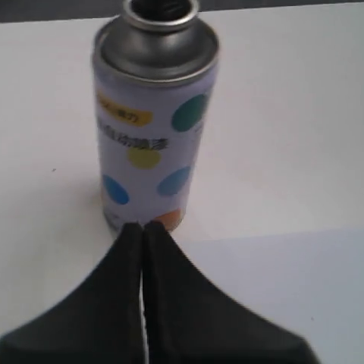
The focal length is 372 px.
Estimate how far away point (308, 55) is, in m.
0.393
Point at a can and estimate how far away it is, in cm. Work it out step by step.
Position in the image: (152, 122)
Edge pixels: (95, 115), (204, 115)
Span in pixels = 204 - 95 = 109 px
Actual span: about 5.3 cm
Depth = focal length * actual span / span in pixels = 372 * 5.3 / 109 = 18.1 cm
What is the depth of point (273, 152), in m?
0.305
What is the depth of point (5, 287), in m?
0.230
